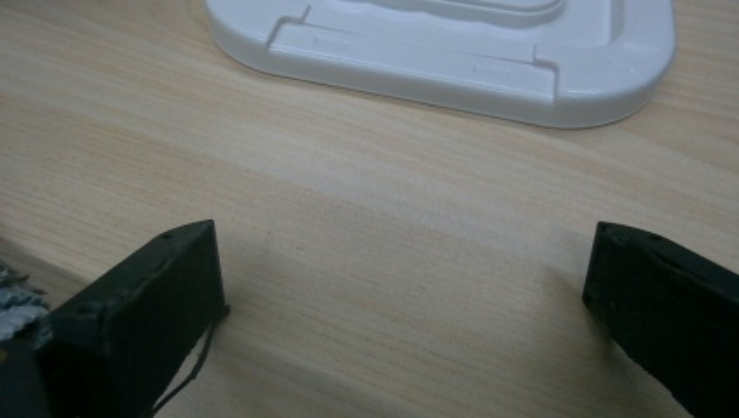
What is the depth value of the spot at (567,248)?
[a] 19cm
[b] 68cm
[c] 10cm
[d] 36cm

c

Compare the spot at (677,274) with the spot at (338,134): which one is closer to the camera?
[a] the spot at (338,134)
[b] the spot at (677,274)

b

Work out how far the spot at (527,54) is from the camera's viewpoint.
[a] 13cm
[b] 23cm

a

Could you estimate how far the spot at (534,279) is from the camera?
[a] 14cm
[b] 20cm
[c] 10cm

c

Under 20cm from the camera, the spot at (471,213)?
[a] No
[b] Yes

b

